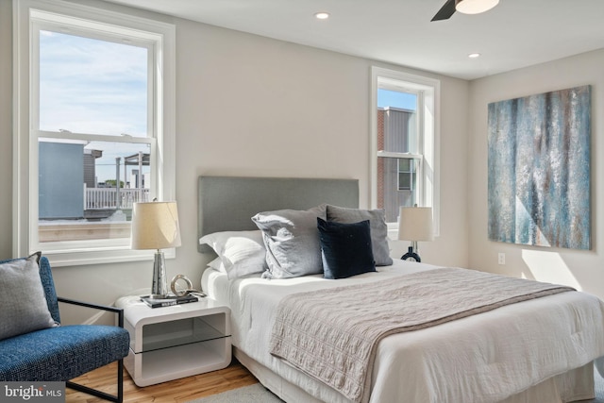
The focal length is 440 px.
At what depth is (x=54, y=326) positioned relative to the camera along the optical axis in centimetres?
244

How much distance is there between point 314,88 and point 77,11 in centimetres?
200

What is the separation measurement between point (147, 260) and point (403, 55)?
302 centimetres

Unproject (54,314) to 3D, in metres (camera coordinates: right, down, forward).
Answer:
(-1.44, 0.66, 2.58)

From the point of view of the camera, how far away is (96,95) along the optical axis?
10.7ft

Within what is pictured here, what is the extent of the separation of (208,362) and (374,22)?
2.81m

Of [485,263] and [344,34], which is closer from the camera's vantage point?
[344,34]

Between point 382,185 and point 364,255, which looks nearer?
point 364,255

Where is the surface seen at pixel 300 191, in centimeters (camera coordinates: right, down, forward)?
(-1, -9, 394)

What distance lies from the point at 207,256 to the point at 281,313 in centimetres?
132

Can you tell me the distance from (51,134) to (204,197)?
113 centimetres

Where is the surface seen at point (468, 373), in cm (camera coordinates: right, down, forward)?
(70, 73, 188)

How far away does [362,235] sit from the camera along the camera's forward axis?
3209 millimetres

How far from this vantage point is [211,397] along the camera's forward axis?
2.55m

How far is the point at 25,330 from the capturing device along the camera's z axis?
2270 mm

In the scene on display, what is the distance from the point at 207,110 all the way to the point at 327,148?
123 cm

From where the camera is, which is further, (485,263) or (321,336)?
(485,263)

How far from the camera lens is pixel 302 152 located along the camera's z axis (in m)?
4.07

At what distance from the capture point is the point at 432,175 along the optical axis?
5.02 meters

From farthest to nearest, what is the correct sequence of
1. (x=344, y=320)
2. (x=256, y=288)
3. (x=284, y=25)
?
(x=284, y=25) > (x=256, y=288) > (x=344, y=320)

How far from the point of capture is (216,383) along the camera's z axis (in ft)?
9.01

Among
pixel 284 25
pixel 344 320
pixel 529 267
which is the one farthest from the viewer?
pixel 529 267

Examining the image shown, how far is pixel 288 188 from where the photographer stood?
3863 mm
